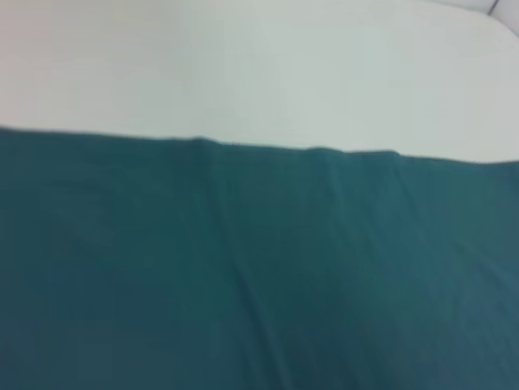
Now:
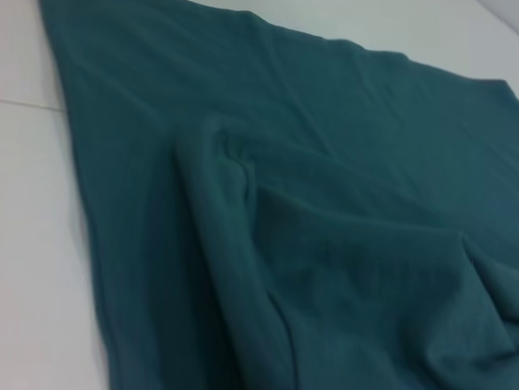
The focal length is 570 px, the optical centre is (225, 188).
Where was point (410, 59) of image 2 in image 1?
[402, 154]
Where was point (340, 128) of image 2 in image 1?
[290, 291]
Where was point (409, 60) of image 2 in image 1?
[400, 156]
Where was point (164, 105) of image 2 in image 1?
[58, 316]
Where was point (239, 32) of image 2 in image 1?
[185, 168]
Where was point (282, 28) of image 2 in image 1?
[241, 148]
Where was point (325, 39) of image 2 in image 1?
[295, 151]
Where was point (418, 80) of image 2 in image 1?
[409, 183]
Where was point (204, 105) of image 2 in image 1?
[112, 301]
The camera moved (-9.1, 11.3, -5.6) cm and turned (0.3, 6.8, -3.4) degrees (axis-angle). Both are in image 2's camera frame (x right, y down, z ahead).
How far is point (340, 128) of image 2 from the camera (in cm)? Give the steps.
Same point in image 1: (290, 291)
Lens distortion: small
Corrected for the turn = (290, 291) rotated by (-0.3, -6.8, 3.4) degrees = (216, 295)
Parallax in y = 295 - 128 = 167 px
Pixels from centre = 295 - 188 = 107 px
Depth = (focal length * move down - pixels from centre * move ahead) / parallax = (570 * 11.3 - 107 * (-5.6)) / 167 = (6441 - (-599.2)) / 167 = 7040.2 / 167 = 42.2 cm
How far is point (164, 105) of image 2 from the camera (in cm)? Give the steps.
Same point in image 1: (58, 316)
Lens distortion: small
Corrected for the turn = (58, 316) rotated by (-0.3, -6.8, 3.4) degrees = (-27, 312)
Parallax in y = 312 - 105 = 207 px
Pixels from centre = 312 - 188 = 124 px
Depth = (focal length * move down - pixels from centre * move ahead) / parallax = (570 * 11.3 - 124 * (-5.6)) / 207 = (6441 - (-694.4)) / 207 = 7135.4 / 207 = 34.5 cm
